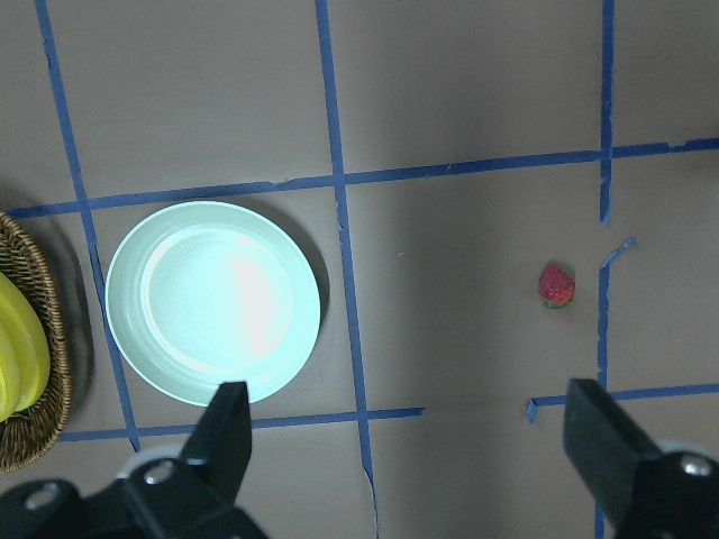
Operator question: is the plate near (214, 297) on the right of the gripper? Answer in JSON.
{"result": false}

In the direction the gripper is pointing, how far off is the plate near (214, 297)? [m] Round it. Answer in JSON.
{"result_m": 0.33}

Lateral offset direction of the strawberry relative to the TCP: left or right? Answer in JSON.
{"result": "right"}

